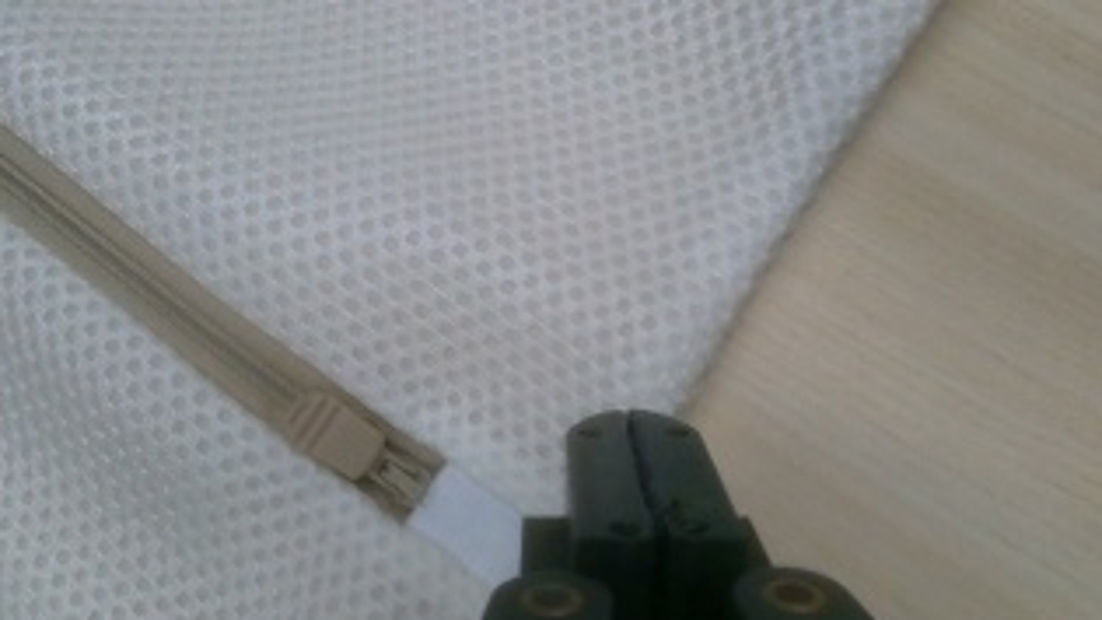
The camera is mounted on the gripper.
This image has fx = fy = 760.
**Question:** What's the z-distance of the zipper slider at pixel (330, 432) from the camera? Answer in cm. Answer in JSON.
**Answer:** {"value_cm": 14}

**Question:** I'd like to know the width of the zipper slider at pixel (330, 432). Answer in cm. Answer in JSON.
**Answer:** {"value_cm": 1}

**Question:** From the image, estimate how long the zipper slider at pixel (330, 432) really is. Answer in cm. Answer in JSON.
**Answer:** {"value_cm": 3}

